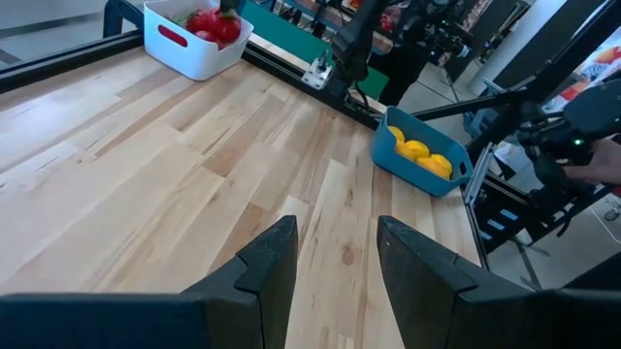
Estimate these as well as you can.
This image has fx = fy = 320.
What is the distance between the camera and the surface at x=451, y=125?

Estimated at 3032 mm.

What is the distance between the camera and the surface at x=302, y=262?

Estimated at 387 mm.

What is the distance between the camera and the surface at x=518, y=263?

Estimated at 2233 mm.

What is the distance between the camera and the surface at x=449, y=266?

Estimated at 69 mm.

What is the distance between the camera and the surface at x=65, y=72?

Estimated at 444 mm.

